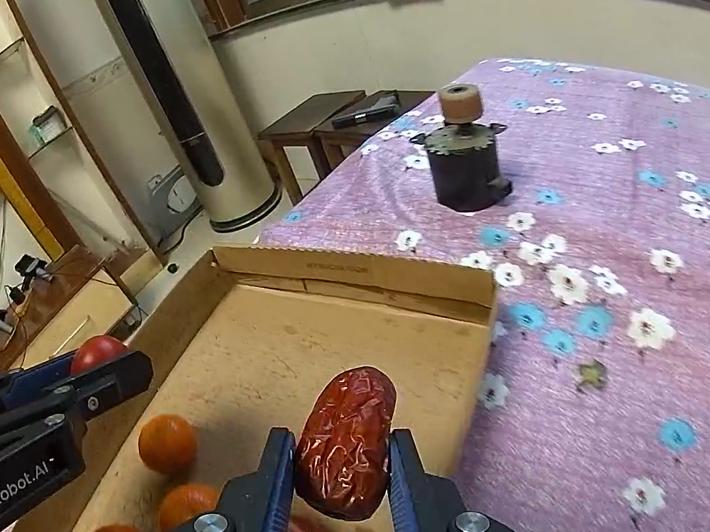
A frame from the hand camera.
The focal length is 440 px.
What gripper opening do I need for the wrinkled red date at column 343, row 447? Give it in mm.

23 mm

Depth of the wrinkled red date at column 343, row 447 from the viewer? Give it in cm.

11.0 cm

